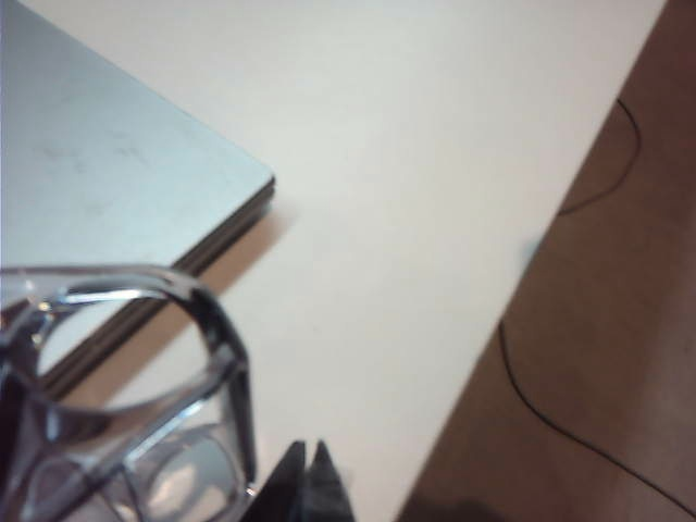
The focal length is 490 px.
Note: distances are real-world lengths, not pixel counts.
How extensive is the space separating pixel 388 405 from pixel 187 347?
0.239ft

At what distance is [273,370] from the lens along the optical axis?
6.80 inches

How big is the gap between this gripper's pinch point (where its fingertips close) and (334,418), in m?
0.07

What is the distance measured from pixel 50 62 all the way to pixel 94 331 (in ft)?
0.41

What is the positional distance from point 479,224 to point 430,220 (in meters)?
0.02

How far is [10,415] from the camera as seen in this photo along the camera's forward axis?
0.14m

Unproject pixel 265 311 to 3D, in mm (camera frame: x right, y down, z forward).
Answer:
(-34, 18, 184)

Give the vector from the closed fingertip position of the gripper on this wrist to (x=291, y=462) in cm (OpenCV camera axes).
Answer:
(-0.2, -0.2, -0.7)

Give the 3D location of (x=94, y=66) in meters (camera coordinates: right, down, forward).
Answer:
(-0.110, -0.081, 0.207)

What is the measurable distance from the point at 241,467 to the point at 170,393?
33 mm

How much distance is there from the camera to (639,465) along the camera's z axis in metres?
0.92

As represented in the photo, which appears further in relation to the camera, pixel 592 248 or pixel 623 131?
pixel 623 131

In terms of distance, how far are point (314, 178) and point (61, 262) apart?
105 mm

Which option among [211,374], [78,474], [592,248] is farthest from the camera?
[592,248]

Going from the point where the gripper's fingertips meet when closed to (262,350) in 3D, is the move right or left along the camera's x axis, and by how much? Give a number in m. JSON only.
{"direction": "left", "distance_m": 0.025}

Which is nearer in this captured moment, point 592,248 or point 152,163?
point 152,163

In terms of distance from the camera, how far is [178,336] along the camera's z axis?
174 millimetres

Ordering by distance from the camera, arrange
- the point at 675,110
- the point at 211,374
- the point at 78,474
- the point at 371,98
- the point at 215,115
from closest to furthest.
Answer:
the point at 78,474
the point at 211,374
the point at 215,115
the point at 371,98
the point at 675,110

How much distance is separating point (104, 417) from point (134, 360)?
0.02 meters

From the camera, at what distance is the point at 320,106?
247 millimetres

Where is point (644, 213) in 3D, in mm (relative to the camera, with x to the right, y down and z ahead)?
(727, -124, 1259)

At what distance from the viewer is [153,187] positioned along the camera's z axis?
18.0 centimetres

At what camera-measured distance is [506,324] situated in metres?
1.03

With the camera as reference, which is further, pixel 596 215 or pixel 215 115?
pixel 596 215

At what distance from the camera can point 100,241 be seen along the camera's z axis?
16.6cm

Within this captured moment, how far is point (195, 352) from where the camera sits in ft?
0.56

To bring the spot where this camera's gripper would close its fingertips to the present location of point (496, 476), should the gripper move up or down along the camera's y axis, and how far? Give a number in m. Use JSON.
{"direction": "down", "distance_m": 0.341}
